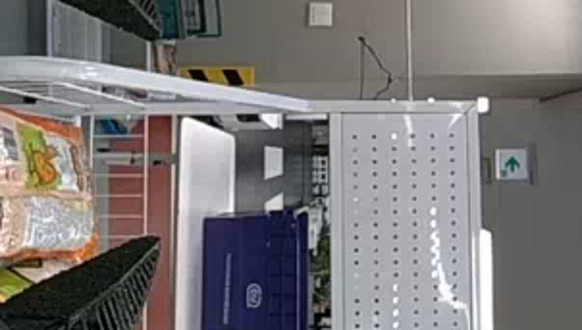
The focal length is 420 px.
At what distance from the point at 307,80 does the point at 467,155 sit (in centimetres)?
178.5

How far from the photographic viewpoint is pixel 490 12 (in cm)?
209.1

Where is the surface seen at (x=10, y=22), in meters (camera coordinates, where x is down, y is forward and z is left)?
(-0.544, 1.625, 1.059)

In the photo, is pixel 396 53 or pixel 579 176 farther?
pixel 579 176

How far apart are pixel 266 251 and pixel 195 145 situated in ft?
1.396

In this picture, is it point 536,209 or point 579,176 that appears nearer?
point 579,176

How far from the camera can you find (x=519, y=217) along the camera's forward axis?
321.0cm

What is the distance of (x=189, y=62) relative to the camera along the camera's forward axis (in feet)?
7.703

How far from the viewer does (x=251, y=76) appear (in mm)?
2290

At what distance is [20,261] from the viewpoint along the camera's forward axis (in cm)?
45.3

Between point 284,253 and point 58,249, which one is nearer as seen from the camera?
point 58,249

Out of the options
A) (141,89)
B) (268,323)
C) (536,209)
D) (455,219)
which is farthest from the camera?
(536,209)

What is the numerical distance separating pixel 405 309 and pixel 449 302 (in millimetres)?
58

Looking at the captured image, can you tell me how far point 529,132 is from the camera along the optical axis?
2986mm

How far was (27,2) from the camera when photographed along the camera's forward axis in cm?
161.0

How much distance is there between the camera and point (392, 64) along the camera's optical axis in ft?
7.120

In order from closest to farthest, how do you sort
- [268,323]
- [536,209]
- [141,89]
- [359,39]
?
[141,89]
[268,323]
[359,39]
[536,209]

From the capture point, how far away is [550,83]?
2.276m

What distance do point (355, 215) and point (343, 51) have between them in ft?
5.959

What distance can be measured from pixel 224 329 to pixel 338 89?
1.421 m

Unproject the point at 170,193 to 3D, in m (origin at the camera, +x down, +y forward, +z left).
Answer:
(0.092, 1.402, 0.387)

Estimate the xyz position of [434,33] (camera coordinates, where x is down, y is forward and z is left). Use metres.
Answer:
(-0.700, 2.134, -0.769)

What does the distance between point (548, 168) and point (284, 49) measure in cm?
199.4
